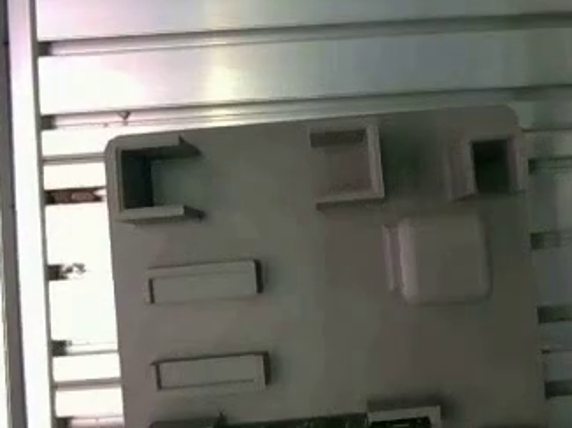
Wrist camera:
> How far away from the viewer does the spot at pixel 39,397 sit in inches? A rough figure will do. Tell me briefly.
In this image, the depth of the spot at pixel 39,397 is roughly 15 inches.
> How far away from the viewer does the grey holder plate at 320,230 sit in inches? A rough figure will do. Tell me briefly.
In this image, the depth of the grey holder plate at 320,230 is roughly 14 inches.
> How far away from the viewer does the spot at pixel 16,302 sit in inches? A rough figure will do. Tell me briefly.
In this image, the depth of the spot at pixel 16,302 is roughly 15 inches.
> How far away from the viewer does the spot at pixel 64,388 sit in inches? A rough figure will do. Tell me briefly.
In this image, the depth of the spot at pixel 64,388 is roughly 15 inches.
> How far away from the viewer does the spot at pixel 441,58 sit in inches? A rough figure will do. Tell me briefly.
In this image, the depth of the spot at pixel 441,58 is roughly 14 inches.
